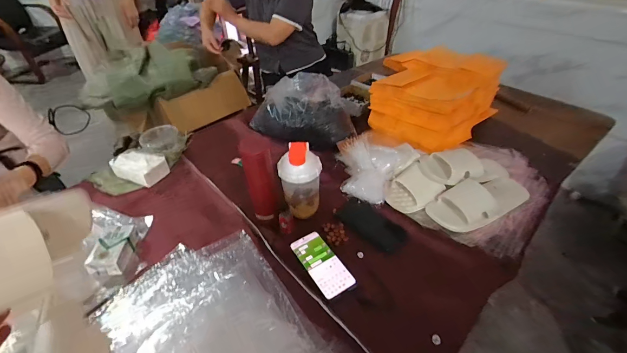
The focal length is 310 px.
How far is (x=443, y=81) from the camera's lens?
1162 millimetres

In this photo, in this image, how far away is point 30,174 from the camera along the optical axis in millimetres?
836

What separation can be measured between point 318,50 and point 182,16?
1.311 m

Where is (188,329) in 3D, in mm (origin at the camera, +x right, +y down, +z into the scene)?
(-217, 267, 541)

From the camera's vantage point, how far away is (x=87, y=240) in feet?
2.413

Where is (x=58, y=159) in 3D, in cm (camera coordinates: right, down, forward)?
(-80.6, -5.2, 98.5)

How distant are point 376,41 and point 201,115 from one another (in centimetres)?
160.7

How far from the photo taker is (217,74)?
5.610ft

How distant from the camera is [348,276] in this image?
64.4 cm

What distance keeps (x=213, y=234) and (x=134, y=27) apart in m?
1.950

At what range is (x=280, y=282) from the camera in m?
0.643

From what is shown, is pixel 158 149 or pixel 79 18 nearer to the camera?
pixel 158 149

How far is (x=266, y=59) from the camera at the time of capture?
1688 mm

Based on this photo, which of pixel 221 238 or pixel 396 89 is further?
pixel 396 89

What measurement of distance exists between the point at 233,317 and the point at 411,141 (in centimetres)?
79.7

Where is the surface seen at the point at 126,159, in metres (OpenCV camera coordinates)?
(-0.543, -0.050, 0.906)

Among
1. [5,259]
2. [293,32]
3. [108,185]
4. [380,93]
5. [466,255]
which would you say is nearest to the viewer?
[5,259]

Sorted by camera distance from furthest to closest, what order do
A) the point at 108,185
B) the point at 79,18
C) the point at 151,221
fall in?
the point at 79,18 → the point at 108,185 → the point at 151,221

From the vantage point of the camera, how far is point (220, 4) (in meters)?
1.411

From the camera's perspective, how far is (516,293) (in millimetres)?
1424

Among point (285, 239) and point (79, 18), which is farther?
point (79, 18)

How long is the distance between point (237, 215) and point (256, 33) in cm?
106.1

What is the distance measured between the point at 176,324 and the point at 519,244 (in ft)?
2.468
